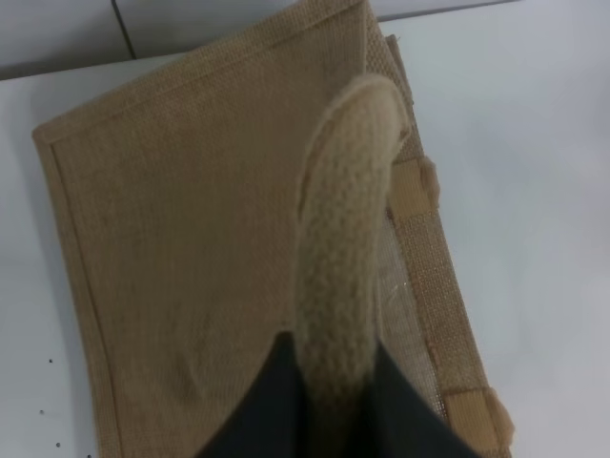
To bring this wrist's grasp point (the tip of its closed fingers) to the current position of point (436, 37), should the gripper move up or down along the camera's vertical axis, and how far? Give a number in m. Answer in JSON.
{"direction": "up", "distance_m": 0.170}

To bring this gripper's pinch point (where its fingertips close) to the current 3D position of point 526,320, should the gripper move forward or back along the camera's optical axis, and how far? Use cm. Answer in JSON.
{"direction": "forward", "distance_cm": 27.6}

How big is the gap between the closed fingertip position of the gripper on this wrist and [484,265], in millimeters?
300

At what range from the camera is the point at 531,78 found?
0.425 m

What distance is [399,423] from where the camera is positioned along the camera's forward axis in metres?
0.086

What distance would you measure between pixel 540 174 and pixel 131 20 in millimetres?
321

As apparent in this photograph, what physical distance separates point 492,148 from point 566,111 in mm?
65

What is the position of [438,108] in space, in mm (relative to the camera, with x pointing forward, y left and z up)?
(410, -91, 88)

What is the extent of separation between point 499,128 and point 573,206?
7.6 centimetres

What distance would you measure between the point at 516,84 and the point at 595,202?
102 millimetres

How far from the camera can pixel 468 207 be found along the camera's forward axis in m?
0.404

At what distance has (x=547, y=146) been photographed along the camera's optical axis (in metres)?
0.419

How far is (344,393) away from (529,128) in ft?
1.217

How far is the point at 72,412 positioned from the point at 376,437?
391 millimetres

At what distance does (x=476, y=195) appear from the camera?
0.406 m

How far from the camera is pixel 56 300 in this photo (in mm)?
426

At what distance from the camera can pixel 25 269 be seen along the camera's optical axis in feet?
1.400

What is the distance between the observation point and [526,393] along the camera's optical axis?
1.284 ft

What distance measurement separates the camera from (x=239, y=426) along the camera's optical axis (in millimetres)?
85

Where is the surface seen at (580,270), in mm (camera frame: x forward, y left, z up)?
(409, -190, -27)

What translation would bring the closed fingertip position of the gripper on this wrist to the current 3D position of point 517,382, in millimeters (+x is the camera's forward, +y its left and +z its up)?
(268, -136, -70)

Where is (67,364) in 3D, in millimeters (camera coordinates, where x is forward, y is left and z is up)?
(421, 175, -96)
